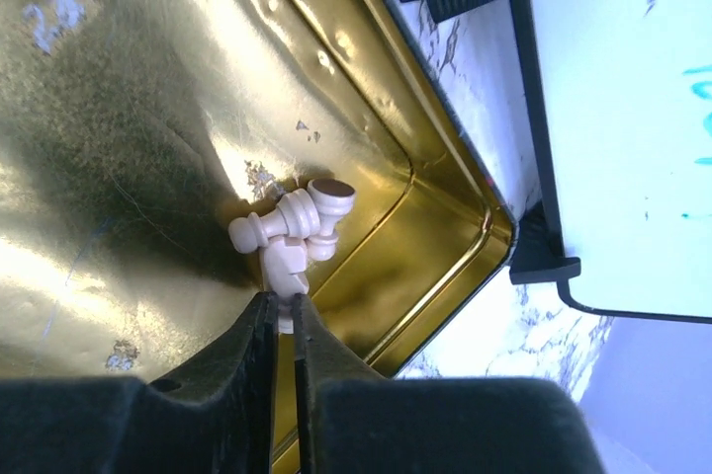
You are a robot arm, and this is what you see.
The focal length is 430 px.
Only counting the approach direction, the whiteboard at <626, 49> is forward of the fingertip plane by 0.040 m.
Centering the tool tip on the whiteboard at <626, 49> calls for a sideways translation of 0.101 m right.
